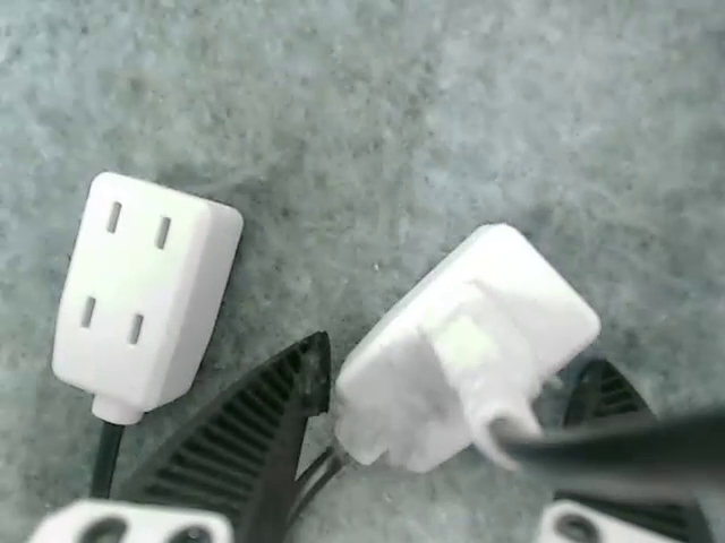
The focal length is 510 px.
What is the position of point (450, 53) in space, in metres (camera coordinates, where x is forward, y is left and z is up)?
(0.110, -0.017, 0.047)

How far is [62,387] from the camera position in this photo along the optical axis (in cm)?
13.7

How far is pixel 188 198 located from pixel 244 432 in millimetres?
51

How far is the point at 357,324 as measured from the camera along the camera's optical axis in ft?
0.399

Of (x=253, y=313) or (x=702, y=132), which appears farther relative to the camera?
(x=253, y=313)

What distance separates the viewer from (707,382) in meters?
0.109

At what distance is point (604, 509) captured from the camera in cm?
7.6

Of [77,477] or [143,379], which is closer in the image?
[143,379]

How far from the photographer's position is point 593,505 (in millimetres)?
77

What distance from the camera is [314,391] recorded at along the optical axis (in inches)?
4.33

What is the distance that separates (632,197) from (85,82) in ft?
0.427

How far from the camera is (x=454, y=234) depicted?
115 mm

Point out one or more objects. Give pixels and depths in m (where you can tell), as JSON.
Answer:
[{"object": "white plug", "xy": [465, 341]}, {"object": "white socket block", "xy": [142, 294], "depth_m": 0.110}]

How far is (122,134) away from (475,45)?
0.086m

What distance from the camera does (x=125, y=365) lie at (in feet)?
0.370

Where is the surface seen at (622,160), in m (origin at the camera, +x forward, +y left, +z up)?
(0.107, -0.052, 0.023)

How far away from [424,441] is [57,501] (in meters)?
0.105
